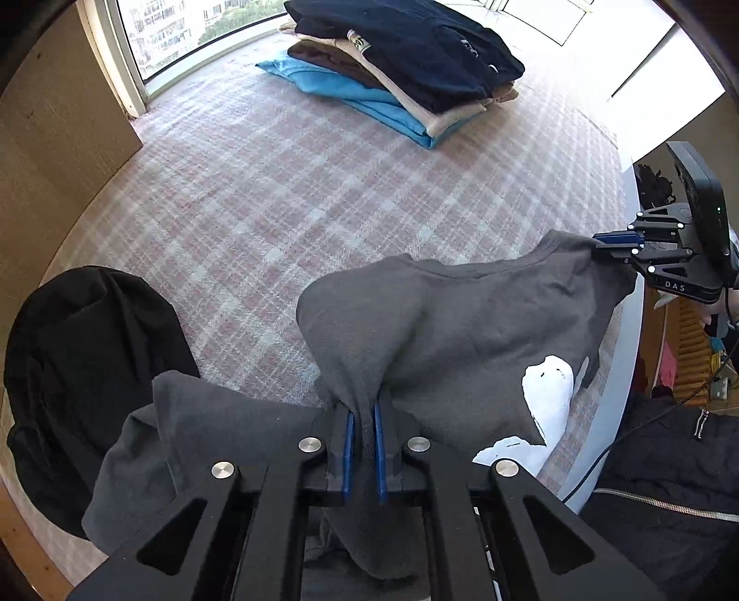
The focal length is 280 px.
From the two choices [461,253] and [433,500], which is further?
[461,253]

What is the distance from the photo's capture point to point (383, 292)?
16.1cm

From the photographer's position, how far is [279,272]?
0.684ft

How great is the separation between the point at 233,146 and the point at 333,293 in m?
0.208

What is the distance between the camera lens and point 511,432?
143 mm

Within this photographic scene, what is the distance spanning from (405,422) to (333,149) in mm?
251

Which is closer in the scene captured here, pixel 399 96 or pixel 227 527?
pixel 227 527

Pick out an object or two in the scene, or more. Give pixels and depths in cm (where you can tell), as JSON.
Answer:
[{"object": "grey T-shirt", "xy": [462, 323], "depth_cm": 16.3}, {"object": "black zipped jacket", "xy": [665, 499]}, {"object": "window", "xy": [184, 23]}, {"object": "pink checked tablecloth", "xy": [287, 194], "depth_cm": 22.5}]

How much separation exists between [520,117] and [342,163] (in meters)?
0.312

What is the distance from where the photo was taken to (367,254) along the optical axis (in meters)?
0.222

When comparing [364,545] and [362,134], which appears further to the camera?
[362,134]

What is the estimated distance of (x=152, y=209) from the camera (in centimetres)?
20.4

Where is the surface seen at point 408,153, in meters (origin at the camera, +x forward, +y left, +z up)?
(0.255, -0.041, 0.162)

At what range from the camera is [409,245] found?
0.752 ft

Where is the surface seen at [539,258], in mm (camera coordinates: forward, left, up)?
(218, -152, 49)

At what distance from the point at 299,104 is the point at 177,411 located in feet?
1.048

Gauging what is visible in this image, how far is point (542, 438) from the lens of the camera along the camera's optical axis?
5.69 inches

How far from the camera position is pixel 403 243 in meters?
0.229
